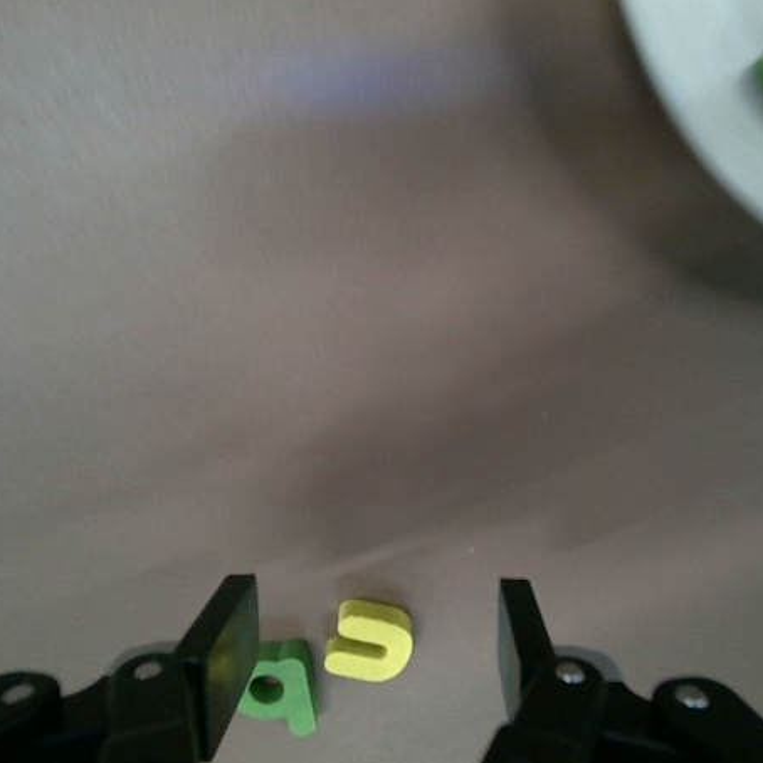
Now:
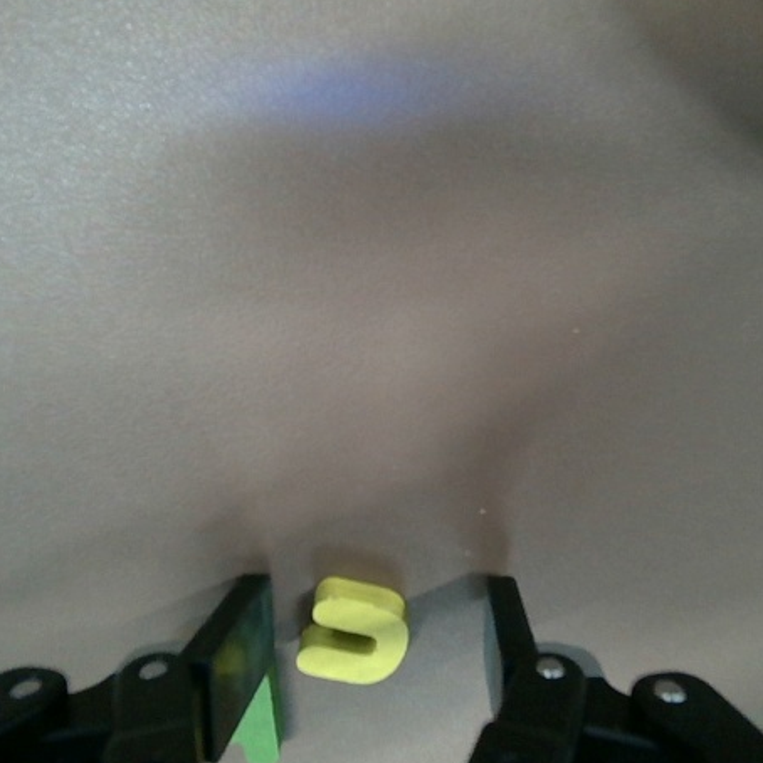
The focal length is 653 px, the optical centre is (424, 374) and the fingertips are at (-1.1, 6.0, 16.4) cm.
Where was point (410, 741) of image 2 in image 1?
[413, 728]
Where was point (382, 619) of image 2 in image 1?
[391, 631]
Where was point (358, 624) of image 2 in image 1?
[373, 636]
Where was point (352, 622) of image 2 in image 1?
[368, 634]
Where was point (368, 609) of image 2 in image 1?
[381, 624]
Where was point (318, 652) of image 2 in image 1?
[341, 657]
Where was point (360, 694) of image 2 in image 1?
[373, 689]
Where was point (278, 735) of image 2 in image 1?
[314, 710]
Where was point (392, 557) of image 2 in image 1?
[401, 583]
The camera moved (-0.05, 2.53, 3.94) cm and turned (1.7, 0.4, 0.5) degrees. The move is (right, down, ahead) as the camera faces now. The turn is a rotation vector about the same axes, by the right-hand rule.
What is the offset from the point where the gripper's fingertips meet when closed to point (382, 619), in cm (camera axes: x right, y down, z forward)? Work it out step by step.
In image 1: (391, 631)
Lens distortion: small
With the camera's turn undone = (391, 631) rotated by (-1.7, -0.4, -0.5) degrees = (388, 654)
Parallax in y = 654 − 619 = 35 px
Pixels from centre = 654 − 374 = 280 px
Depth = (focal length × move down − pixels from centre × move ahead) / parallax = (653 × 2.53 − 280 × 3.94) / 35 = (1652.09 − 1103.2) / 35 = 548.89 / 35 = 15.7 cm
Right of the camera = (x − centre x) × depth / focal length = (382 − 424) × 15.7 / 653 = -1.0 cm
Down from the camera = (y − centre y) × depth / focal length = (619 − 374) × 15.7 / 653 = 5.9 cm
From the fingertips = (right, down, depth) − fingertips = (-1.0, 5.9, 15.7) − (-1.1, 6.0, 16.4) = (0.1, -0.1, -0.7) cm
Would the fingertips close on that exact spot? yes
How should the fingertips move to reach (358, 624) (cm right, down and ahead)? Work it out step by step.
In image 1: (373, 636)
Lens distortion: small
With the camera's turn undone = (373, 636) rotated by (-1.7, -0.4, -0.5) degrees = (370, 659)
Parallax in y = 659 − 624 = 35 px
Pixels from centre = 659 − 374 = 285 px
Depth = (focal length × move down − pixels from centre × move ahead) / parallax = (653 × 2.53 − 285 × 3.94) / 35 = (1652.09 − 1122.9) / 35 = 529.19 / 35 = 15.1 cm
Right of the camera = (x − centre x) × depth / focal length = (358 − 424) × 15.1 / 653 = -1.5 cm
Down from the camera = (y − centre y) × depth / focal length = (624 − 374) × 15.1 / 653 = 5.8 cm
From the fingertips = (right, down, depth) − fingertips = (-1.5, 5.8, 15.1) − (-1.1, 6.0, 16.4) = (-0.4, -0.2, -1.3) cm
Would the fingertips close on that exact spot? yes
